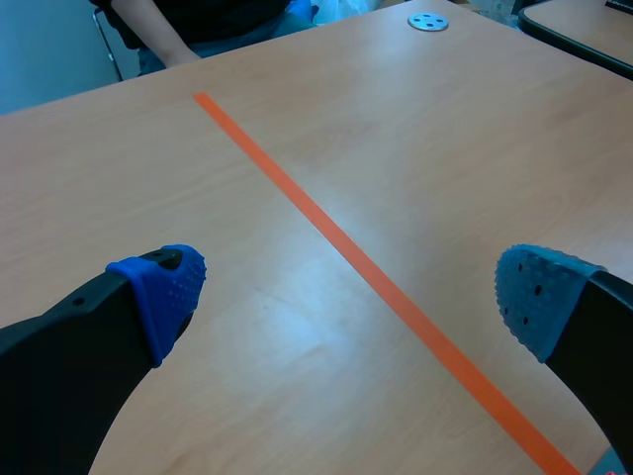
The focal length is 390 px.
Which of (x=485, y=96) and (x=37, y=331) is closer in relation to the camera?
(x=37, y=331)

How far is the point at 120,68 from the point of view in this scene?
988mm

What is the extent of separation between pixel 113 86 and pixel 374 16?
0.49 metres

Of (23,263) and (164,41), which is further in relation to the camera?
(164,41)

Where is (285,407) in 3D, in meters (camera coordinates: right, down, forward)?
(-0.026, 0.122, 0.291)

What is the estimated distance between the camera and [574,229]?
414 mm

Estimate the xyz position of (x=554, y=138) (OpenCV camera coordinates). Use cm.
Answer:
(31.5, -14.5, 51.8)

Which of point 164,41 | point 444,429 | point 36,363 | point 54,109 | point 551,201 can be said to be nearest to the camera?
point 36,363

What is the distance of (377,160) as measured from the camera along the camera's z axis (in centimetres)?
47.4

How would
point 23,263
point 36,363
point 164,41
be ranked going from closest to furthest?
point 36,363 < point 23,263 < point 164,41

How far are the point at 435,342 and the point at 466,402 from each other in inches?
2.00

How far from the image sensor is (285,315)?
339 mm

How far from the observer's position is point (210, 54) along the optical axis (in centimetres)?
87.9

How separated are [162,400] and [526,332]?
275 millimetres

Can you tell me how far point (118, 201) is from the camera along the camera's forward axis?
42.0 centimetres

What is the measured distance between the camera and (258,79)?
23.06 inches

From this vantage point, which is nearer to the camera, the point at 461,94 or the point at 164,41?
the point at 461,94

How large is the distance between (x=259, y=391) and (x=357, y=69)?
0.52 metres

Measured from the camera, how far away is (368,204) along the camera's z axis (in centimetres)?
42.7

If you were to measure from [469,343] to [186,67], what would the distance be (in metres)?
0.56

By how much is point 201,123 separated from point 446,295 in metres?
0.38

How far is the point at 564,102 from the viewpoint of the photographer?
0.58 metres

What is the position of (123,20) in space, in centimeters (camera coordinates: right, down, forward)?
(-40.4, -46.2, 78.9)
